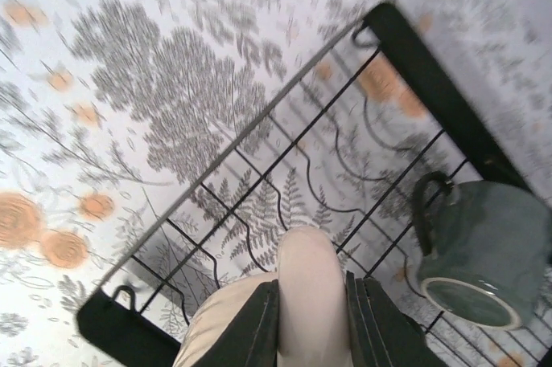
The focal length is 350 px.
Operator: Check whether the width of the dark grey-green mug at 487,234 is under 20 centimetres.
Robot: yep
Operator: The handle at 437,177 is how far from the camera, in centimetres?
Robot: 28.3 centimetres
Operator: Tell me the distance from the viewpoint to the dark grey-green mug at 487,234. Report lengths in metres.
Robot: 0.250 metres
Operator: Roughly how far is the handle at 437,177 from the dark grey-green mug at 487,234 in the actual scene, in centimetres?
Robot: 5.9 centimetres
